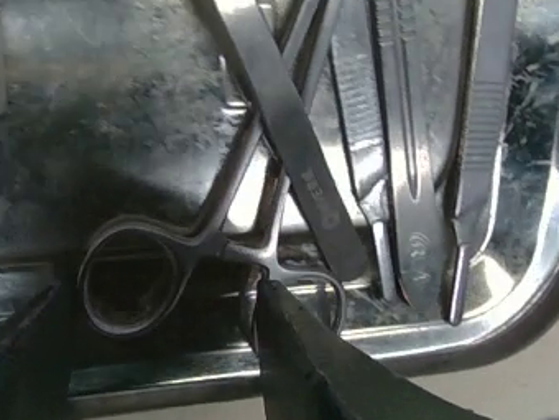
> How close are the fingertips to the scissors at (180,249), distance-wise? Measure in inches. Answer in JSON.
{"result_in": 0.4}
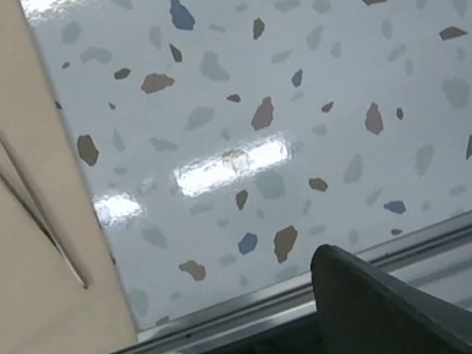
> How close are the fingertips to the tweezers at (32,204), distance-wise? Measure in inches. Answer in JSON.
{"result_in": 9.2}
